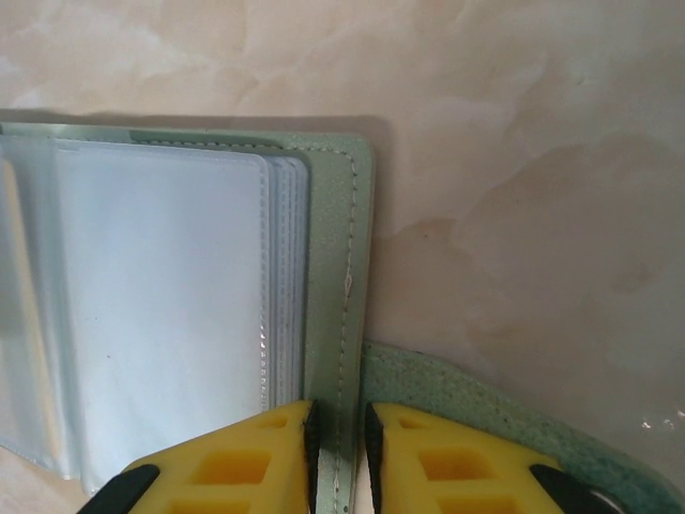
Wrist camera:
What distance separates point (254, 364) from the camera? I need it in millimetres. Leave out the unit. 94
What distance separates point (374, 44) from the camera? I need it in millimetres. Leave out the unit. 77
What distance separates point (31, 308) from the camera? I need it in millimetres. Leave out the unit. 117
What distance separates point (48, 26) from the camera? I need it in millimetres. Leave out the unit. 103
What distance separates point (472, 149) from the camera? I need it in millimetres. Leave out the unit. 75
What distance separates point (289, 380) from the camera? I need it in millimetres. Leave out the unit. 92
